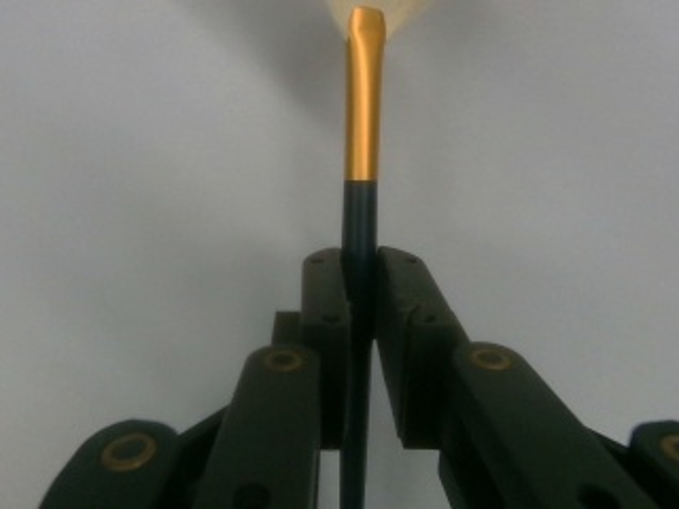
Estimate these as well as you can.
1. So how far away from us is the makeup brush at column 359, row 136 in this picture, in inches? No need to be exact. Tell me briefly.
Close to 3 inches.
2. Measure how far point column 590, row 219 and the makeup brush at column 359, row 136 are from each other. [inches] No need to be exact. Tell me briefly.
Close to 3 inches.
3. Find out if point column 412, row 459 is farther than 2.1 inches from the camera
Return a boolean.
True
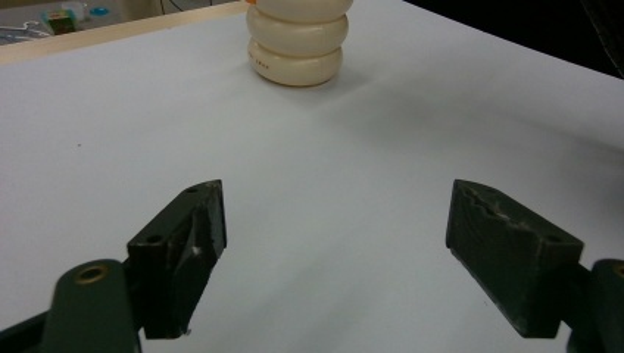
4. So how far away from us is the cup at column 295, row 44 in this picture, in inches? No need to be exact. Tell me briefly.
Close to 11 inches.
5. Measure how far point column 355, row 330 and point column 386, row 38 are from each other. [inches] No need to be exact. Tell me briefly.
Close to 16 inches.
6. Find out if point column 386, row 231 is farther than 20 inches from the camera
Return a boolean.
False
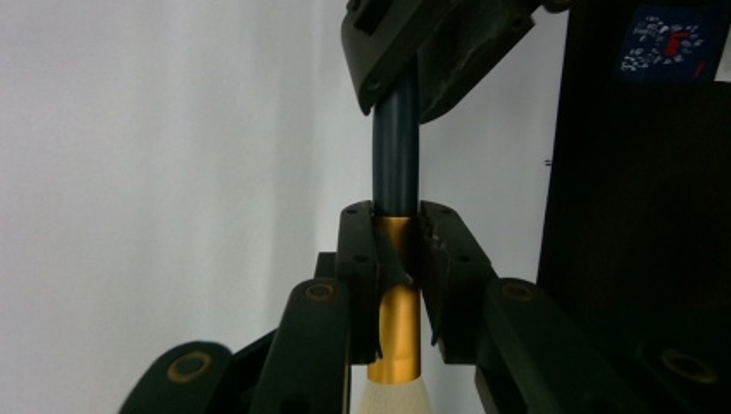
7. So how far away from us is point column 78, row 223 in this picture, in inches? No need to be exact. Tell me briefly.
Close to 6 inches.
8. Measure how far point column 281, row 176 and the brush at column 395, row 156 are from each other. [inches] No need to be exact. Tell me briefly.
Close to 3 inches.
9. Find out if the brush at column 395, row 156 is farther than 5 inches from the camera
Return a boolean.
False
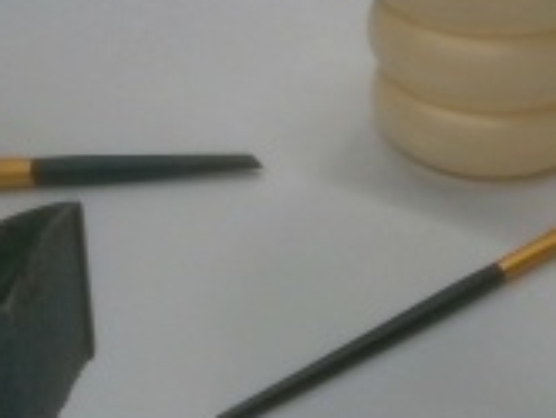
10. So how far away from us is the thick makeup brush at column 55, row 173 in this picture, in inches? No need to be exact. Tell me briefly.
Close to 13 inches.
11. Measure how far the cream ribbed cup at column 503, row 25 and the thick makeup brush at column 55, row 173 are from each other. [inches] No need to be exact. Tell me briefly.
Close to 8 inches.
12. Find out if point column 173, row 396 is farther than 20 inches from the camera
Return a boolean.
False
